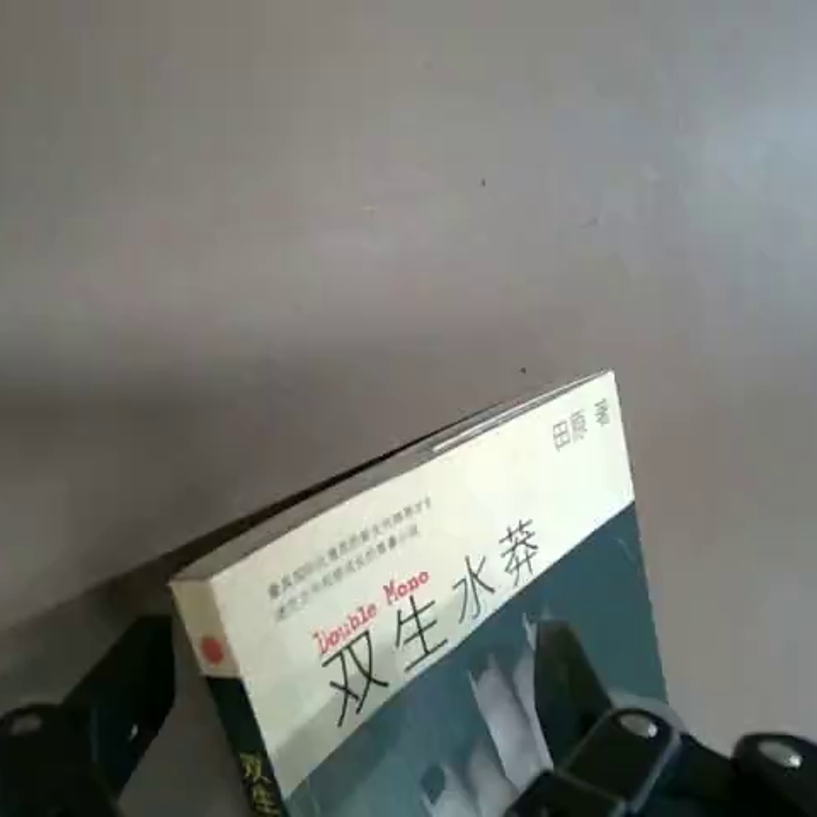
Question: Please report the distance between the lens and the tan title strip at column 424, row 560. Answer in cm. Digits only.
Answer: 17.0

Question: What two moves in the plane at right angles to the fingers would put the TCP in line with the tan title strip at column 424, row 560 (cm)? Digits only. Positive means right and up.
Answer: [1.6, 1.2]

